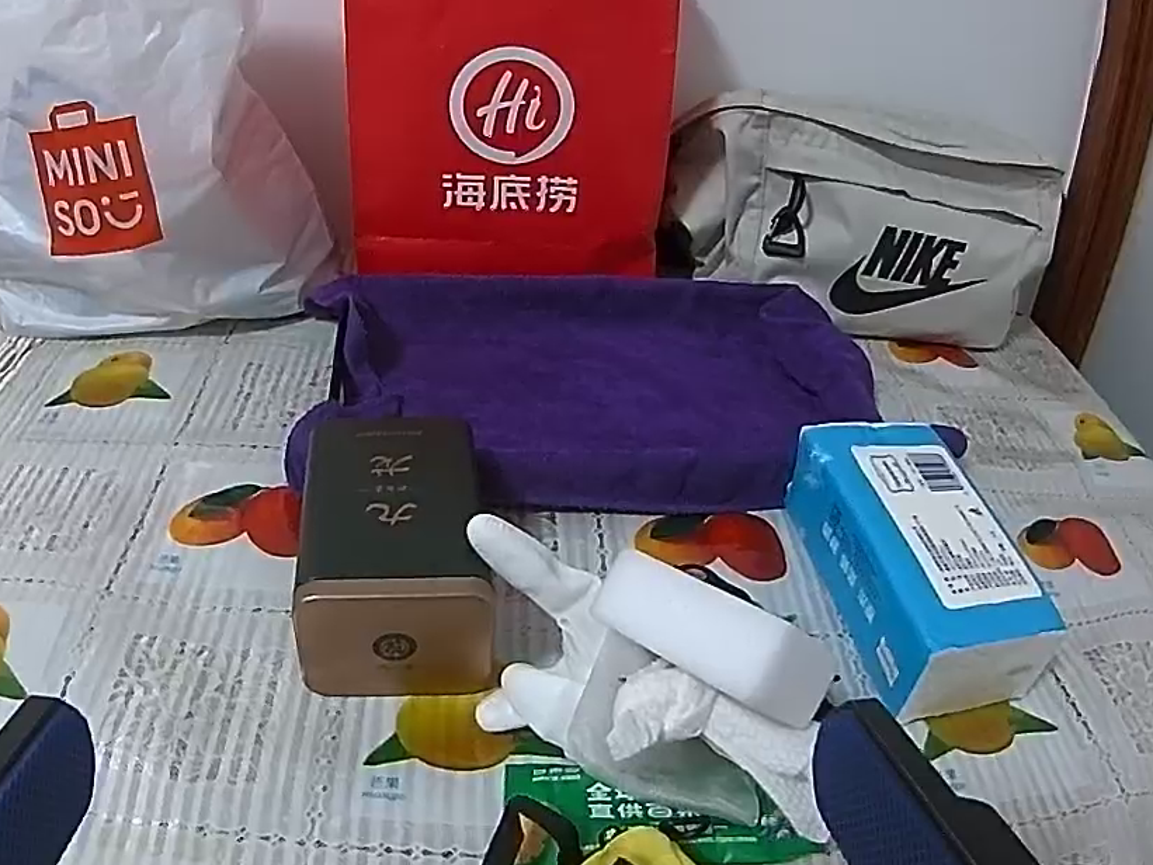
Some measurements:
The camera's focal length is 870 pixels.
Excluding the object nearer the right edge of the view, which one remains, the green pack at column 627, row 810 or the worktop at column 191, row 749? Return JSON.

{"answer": "the worktop"}

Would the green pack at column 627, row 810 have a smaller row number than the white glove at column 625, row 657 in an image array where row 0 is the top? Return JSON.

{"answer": "no"}

